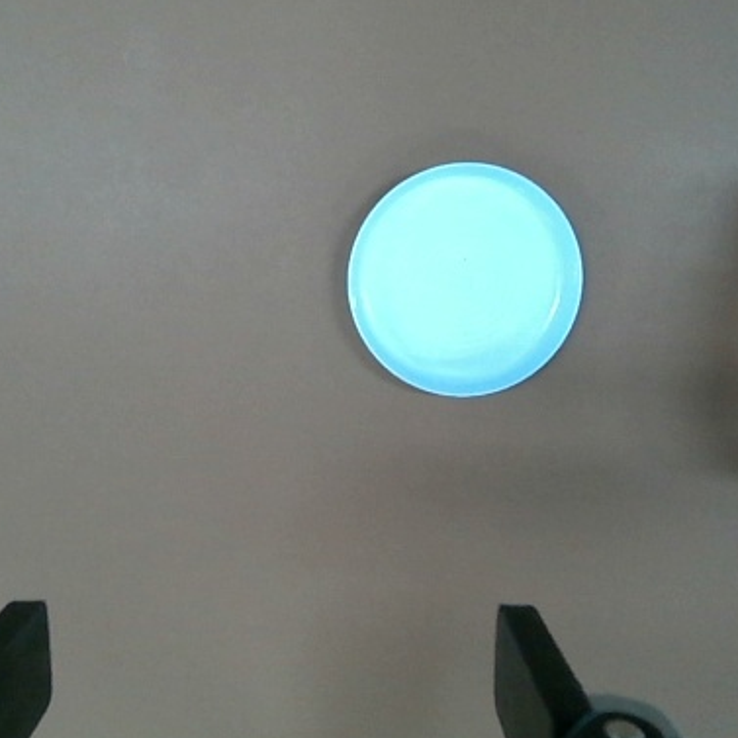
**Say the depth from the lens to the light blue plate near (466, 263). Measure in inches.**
24.3 in

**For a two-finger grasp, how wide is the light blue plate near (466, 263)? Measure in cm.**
18.6 cm

